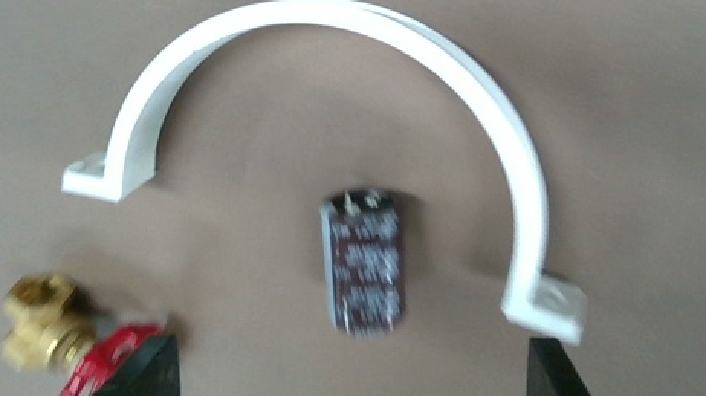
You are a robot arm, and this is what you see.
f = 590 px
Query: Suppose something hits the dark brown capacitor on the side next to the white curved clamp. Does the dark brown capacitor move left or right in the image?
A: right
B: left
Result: B
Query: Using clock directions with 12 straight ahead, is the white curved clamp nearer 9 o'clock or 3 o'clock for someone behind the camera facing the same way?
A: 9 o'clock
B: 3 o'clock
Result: B
